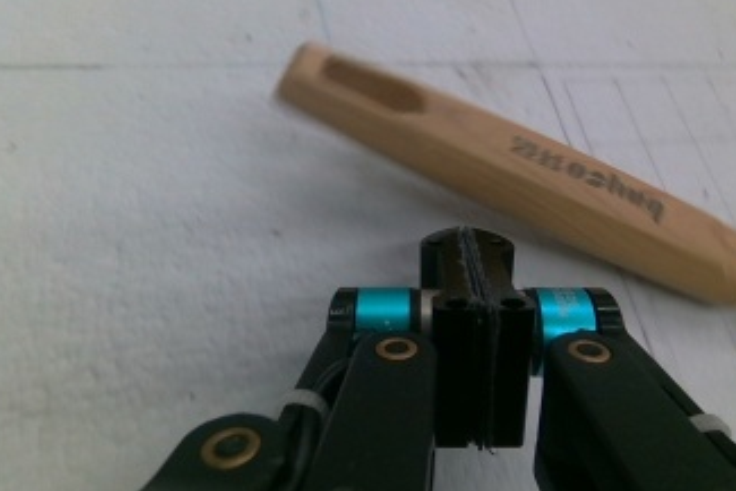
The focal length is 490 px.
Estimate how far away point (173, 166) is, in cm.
11.6
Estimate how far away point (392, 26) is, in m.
0.149
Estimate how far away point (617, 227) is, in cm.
11.4
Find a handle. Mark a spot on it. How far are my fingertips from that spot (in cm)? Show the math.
Where the fingertips would meet: pixel (456, 279), depth ≈ 11.4 cm
Handle: pixel (623, 220), depth ≈ 11.3 cm
Ahead = object depth - fingertip depth = 11.3 - 11.4 = -0.1 cm
Right of the fingertips ≈ 3.9 cm
Down from the fingertips ≈ -1.3 cm
Straight-line distance = √(ahead² + right² + down²) = √((-0.1)² + 3.9² + (-1.3)²) = 4.1 cm
